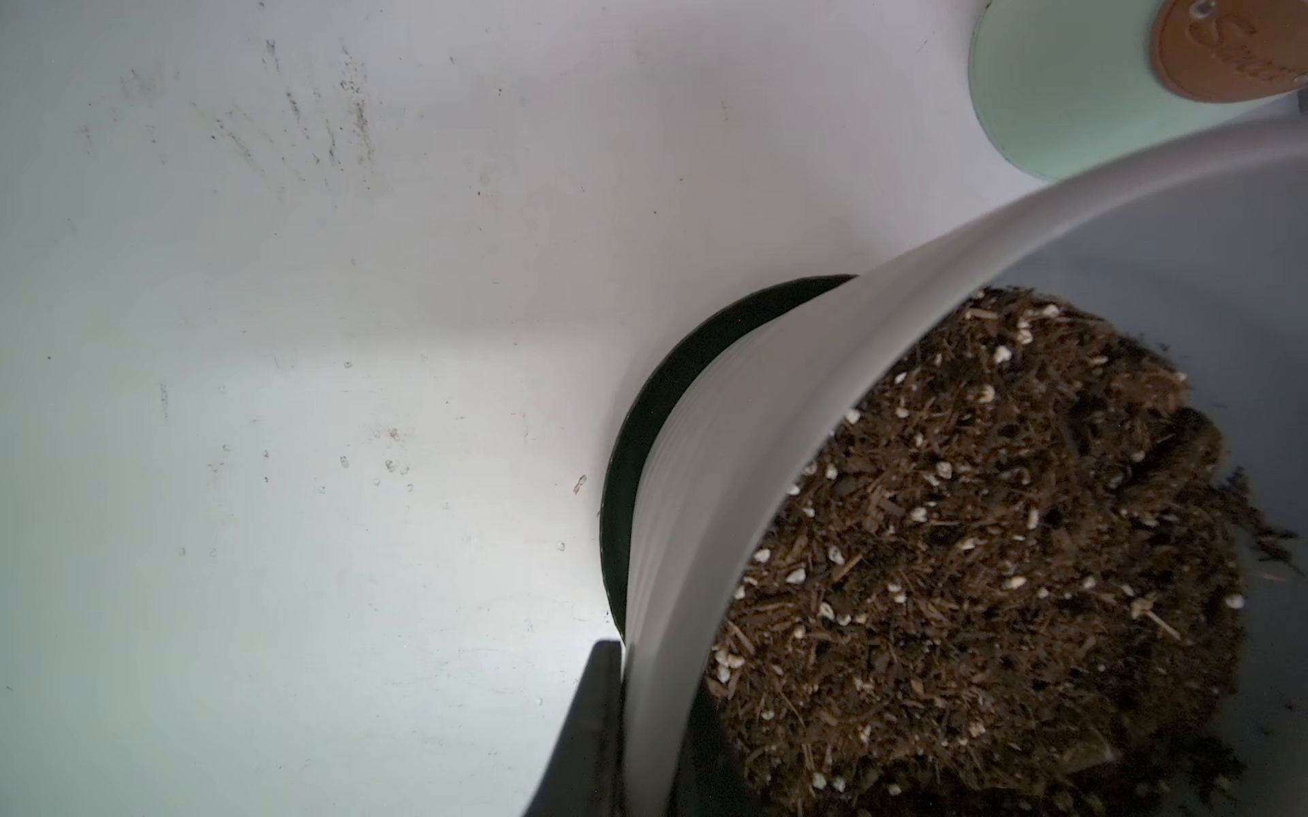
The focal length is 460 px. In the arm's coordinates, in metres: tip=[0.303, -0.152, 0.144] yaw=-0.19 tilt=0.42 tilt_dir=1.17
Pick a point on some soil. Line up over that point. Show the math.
Soil: pixel (978, 645)
Spot straight below the gripper: (646, 662)
Error right in the image ≈ 0.110 m
Error up in the image ≈ -0.025 m (as if seen from straight overhead; perspective puts the point's pixel above the landing spot)
Image right, in the arm's axes = (cos(yaw), sin(yaw)) = (cos(-0.19), sin(-0.19)) = (0.982, -0.189)
Image up, in the arm's axes = (-sin(yaw), cos(yaw)) = (0.189, 0.982)
Move = error right * image right + error up * image up = 0.110 * (0.982, -0.189) + (-0.025) * (0.189, 0.982) = (0.103, -0.045) m
Goal = tip + move = (0.303, -0.152) + (0.103, -0.045) = (0.406, -0.197) m
Length of the move = sqrt(0.103^2 + (-0.045)^2) = 0.112 m
Lined up before moving (within 0.02 m)? 0.112 >= 0.02, so no
